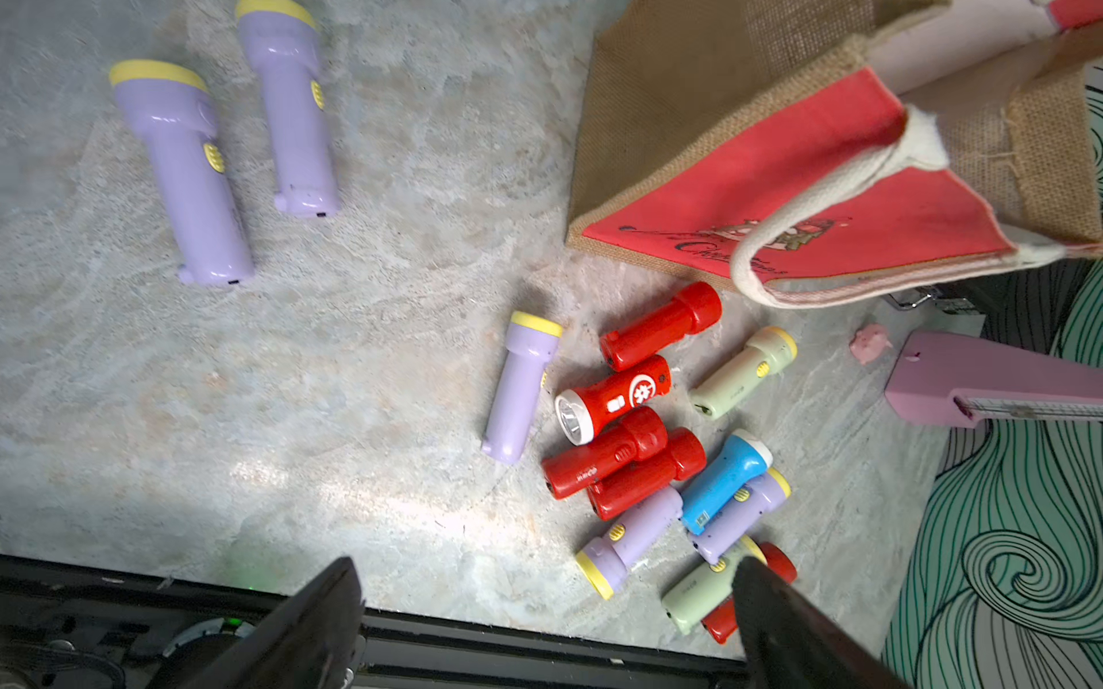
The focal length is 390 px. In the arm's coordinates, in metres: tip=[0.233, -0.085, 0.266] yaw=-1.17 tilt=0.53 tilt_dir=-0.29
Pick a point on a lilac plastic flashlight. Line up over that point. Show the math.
Lilac plastic flashlight: at (610, 553)
Spot straight below the gripper: (441, 392)
Error right in the image ≈ 0.152 m
Error up in the image ≈ -0.151 m
Image right, in the arm's axes = (cos(yaw), sin(yaw)) = (cos(-1.17), sin(-1.17)) = (0.390, -0.921)
Image up, in the arm's axes = (-sin(yaw), cos(yaw)) = (0.921, 0.390)
Move = error right * image right + error up * image up = 0.152 * (0.390, -0.921) + (-0.151) * (0.921, 0.390) = (-0.080, -0.199) m
New position = tip + move = (0.233, -0.085) + (-0.080, -0.199) = (0.153, -0.284) m
Distance to move = sqrt((-0.080)^2 + (-0.199)^2) = 0.214 m
Lined up before moving (within 0.02 m)? 0.214 >= 0.02, so no
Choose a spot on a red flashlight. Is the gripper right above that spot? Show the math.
Red flashlight: at (695, 309)
Spot straight below the gripper: (441, 392)
Error right in the image ≈ 0.242 m
Error up in the image ≈ 0.068 m
Image right, in the arm's axes = (cos(yaw), sin(yaw)) = (cos(-1.17), sin(-1.17)) = (0.390, -0.921)
Image up, in the arm's axes = (-sin(yaw), cos(yaw)) = (0.921, 0.390)
Move = error right * image right + error up * image up = 0.242 * (0.390, -0.921) + 0.068 * (0.921, 0.390) = (0.157, -0.196) m
New position = tip + move = (0.233, -0.085) + (0.157, -0.196) = (0.390, -0.281) m
Distance to move = sqrt(0.157^2 + (-0.196)^2) = 0.251 m
Lined up (within 0.02 m)? 0.251 >= 0.02, so no
